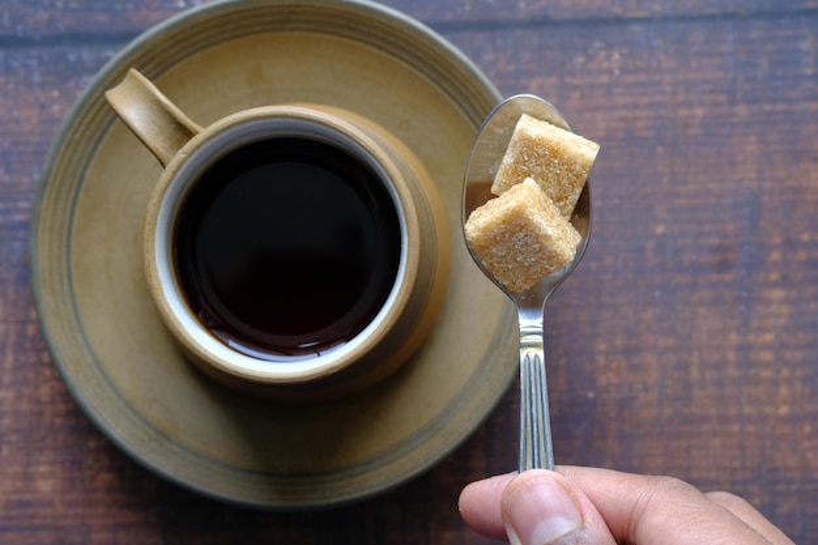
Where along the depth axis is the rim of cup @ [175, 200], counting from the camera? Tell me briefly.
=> The camera is 35.3 cm from the rim of cup @ [175, 200].
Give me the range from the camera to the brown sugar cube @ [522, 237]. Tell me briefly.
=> That's 35.1 cm.
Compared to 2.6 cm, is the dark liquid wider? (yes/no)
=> yes
